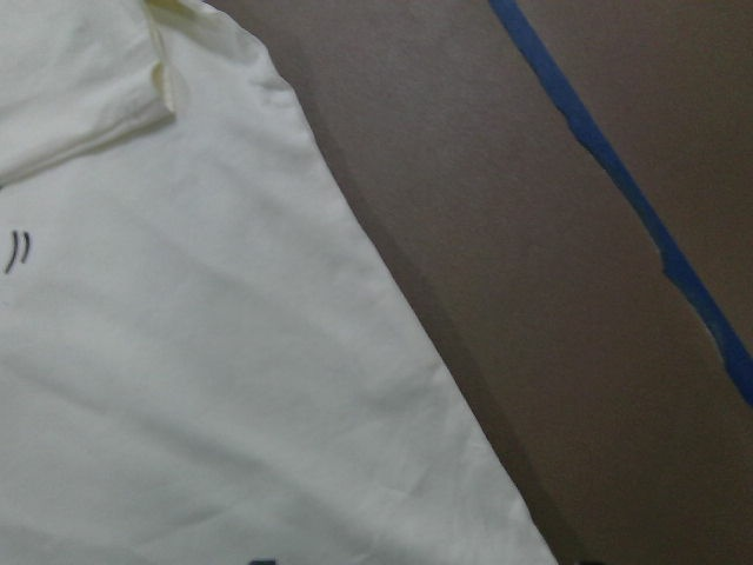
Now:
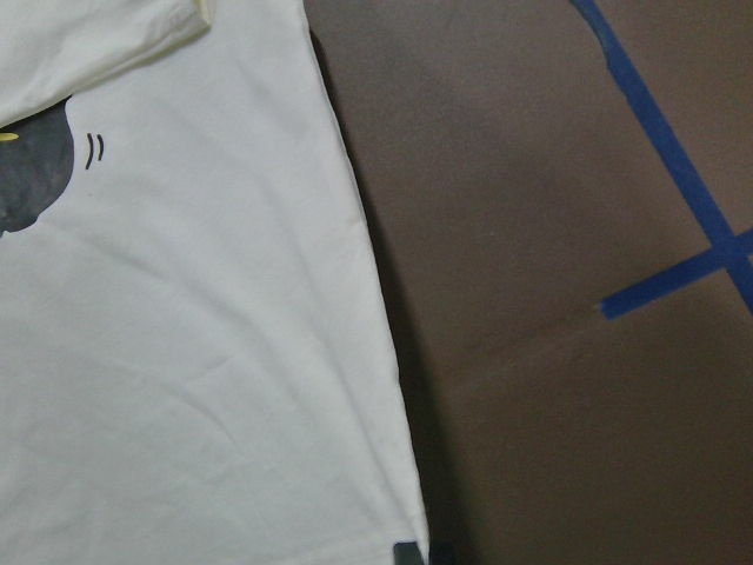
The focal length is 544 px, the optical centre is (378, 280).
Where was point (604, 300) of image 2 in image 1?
out of view
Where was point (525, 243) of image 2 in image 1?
out of view
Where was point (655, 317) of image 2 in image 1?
out of view
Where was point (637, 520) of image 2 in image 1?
out of view
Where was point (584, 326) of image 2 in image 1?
out of view
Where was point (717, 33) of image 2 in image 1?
out of view
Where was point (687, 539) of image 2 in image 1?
out of view
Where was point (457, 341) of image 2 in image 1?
out of view
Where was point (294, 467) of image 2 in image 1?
out of view
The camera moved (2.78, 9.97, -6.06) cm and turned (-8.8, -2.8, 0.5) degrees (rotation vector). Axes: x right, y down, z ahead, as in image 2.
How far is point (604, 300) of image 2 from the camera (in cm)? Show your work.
Same point in image 1: out of view, so can't triangulate
Depth by eye ≈ 24.8 cm
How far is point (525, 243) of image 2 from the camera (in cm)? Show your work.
Same point in image 1: out of view, so can't triangulate
Depth by eye ≈ 25.8 cm
